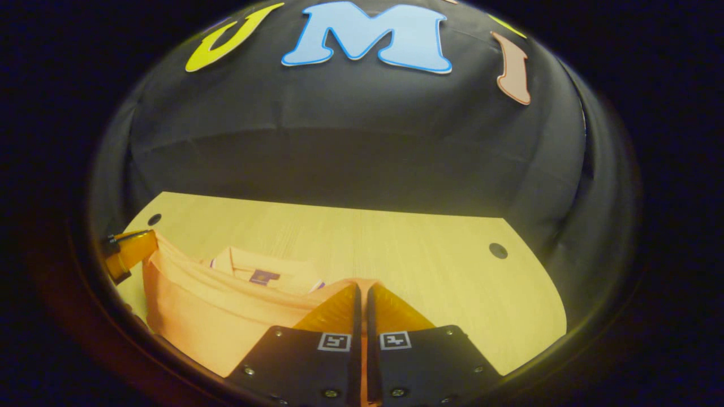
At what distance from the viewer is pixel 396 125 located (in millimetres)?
315

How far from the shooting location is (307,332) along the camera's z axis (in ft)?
0.211

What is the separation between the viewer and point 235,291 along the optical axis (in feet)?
0.541

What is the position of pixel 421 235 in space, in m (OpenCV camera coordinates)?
(0.112, 0.058, 0.326)

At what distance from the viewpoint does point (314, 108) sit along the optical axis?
0.958 ft

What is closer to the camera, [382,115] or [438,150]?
[382,115]

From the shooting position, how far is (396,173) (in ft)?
1.211

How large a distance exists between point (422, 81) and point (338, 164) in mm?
270

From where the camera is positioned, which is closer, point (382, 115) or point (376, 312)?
point (376, 312)

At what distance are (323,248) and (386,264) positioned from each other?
101 millimetres

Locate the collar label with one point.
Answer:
[263,276]

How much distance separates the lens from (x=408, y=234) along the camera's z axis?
0.324 meters

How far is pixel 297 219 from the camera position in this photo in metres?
0.325

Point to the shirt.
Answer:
(215,316)

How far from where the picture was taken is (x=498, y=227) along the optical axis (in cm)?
37.1

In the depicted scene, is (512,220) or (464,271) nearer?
(464,271)

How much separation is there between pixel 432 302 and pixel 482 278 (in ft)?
0.378

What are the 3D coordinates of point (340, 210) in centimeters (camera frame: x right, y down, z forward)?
(-4.6, 0.4, 36.7)

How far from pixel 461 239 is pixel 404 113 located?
1.009 ft
